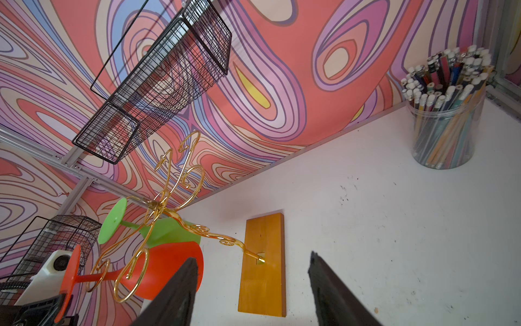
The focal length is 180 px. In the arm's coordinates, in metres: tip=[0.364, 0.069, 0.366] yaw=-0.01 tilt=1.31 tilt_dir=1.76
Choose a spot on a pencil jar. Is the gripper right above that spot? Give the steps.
Pencil jar: at (445, 130)
Going straight down, the gripper lands at: (377, 325)
Gap right in the image ~ 0.211 m
Gap up in the image ~ 0.204 m
Image right, in the arm's axes = (cos(yaw), sin(yaw)) = (cos(-0.01), sin(-0.01)) = (1.000, -0.010)
Image up, in the arm's axes = (-sin(yaw), cos(yaw)) = (0.010, 1.000)
Move = gap right * image right + gap up * image up = 0.211 * (1.000, -0.010) + 0.204 * (0.010, 1.000) = (0.213, 0.202) m
Goal = tip + move = (0.364, 0.069) + (0.213, 0.202) = (0.577, 0.271) m
Distance to move = sqrt(0.213**2 + 0.202**2) = 0.294 m
Lined up (within 0.02 m)? 0.294 >= 0.02, so no
